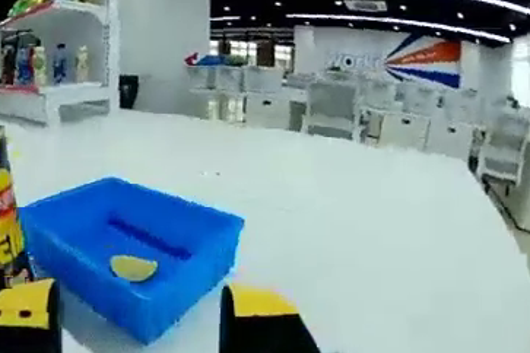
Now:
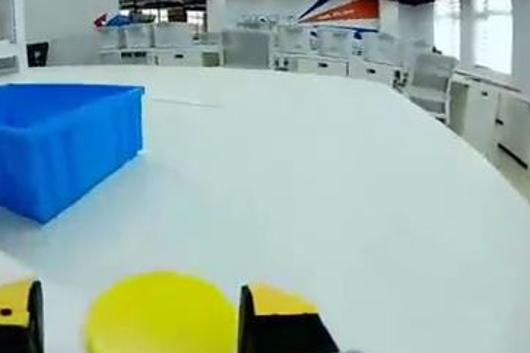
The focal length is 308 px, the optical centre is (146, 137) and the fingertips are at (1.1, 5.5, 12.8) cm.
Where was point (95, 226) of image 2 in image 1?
[187, 352]
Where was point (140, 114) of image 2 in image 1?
[237, 243]
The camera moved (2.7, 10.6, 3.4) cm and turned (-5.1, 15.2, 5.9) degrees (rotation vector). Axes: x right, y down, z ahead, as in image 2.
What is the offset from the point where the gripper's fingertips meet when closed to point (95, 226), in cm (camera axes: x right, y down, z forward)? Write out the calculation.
Same point in image 1: (187, 352)
Lens distortion: too large to triangulate
Estimated depth ≈ 20.9 cm
Right of the camera ≈ -3.6 cm
Down from the camera ≈ 6.3 cm
From the fingertips = (right, down, depth) − fingertips = (-3.6, 6.3, 20.9) − (1.1, 5.5, 12.8) = (-4.7, 0.8, 8.1) cm
If I closed now, would that point be between the fingertips? no
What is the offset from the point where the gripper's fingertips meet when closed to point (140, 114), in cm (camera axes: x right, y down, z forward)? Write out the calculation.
Same point in image 1: (237, 243)
Lens distortion: too large to triangulate
Estimated depth ≈ 30.9 cm
Right of the camera = (x − centre x) × depth ÷ focal length = (140 − 146) × 30.9 ÷ 308 = -0.6 cm
Down from the camera = (y − centre y) × depth ÷ focal length = (114 − 137) × 30.9 ÷ 308 = -2.3 cm
From the fingertips = (right, down, depth) − fingertips = (-0.6, -2.3, 30.9) − (1.1, 5.5, 12.8) = (-1.7, -7.8, 18.1) cm
If I closed now, would that point be between the fingertips? no
